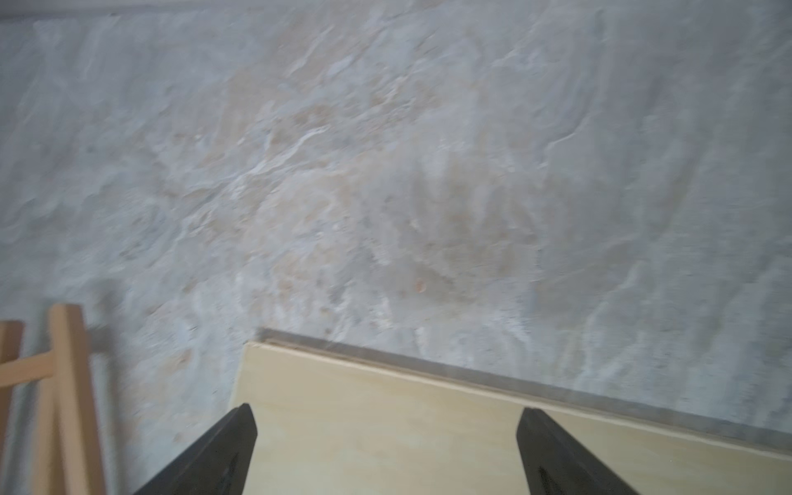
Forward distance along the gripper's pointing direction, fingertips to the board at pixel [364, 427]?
Around 0.079 metres.
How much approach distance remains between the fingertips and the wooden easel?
Around 0.072 metres.
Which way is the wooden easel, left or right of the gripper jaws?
Left.
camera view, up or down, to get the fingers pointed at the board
Down.
